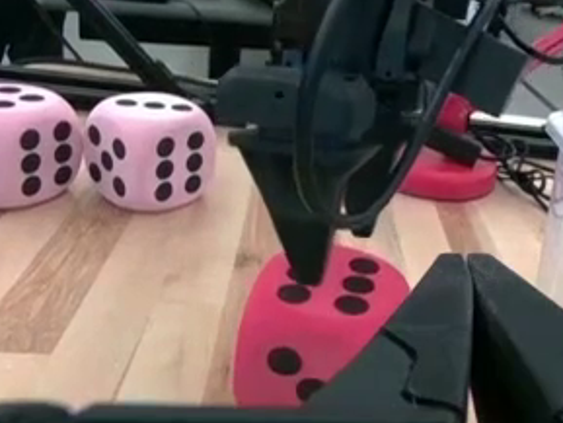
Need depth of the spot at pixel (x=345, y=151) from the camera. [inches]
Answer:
The distance from the camera to the spot at pixel (x=345, y=151) is 9.9 in.
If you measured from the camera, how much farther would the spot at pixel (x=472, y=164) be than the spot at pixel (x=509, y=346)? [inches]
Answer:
Along the viewing axis, the spot at pixel (x=472, y=164) lies beyond the spot at pixel (x=509, y=346) by 21.8 in.
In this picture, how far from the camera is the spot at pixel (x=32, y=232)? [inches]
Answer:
The estimated depth of the spot at pixel (x=32, y=232) from the camera is 20.3 in.
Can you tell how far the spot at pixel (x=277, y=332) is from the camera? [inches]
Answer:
From the lens, the spot at pixel (x=277, y=332) is about 12.4 in away.
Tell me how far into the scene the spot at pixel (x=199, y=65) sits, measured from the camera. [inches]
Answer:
The image puts the spot at pixel (x=199, y=65) at a depth of 42.5 in.
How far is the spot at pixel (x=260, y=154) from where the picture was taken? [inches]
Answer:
The image puts the spot at pixel (x=260, y=154) at a depth of 10.9 in.
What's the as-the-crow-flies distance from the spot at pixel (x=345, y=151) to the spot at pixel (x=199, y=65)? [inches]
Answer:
In the real scene, the spot at pixel (x=345, y=151) and the spot at pixel (x=199, y=65) are separated by 34.3 in, point to point.
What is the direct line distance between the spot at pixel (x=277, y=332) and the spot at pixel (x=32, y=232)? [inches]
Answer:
The spot at pixel (x=277, y=332) and the spot at pixel (x=32, y=232) are 10.7 in apart.
